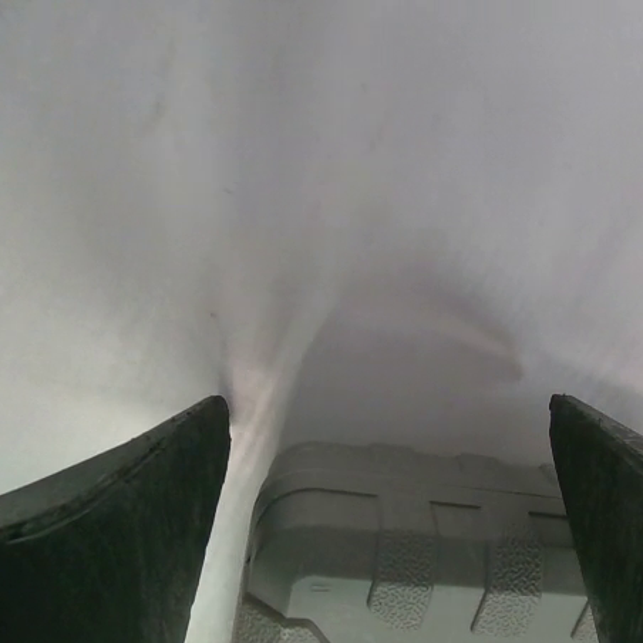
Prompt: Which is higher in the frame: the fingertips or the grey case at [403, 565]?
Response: The fingertips.

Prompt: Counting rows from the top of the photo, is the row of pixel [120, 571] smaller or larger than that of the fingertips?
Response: Larger.

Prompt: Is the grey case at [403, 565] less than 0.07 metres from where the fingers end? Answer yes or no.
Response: Yes.

